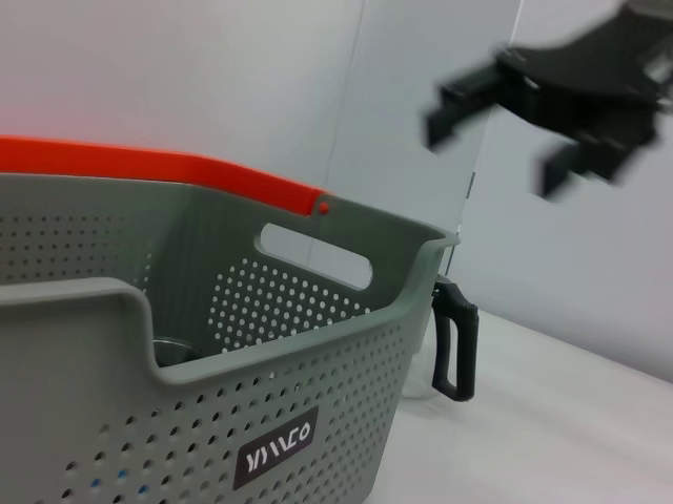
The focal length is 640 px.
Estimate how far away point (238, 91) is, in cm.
57.1
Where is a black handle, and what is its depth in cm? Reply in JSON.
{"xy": [449, 305], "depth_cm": 59.6}
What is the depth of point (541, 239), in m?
0.970
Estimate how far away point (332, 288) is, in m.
0.490
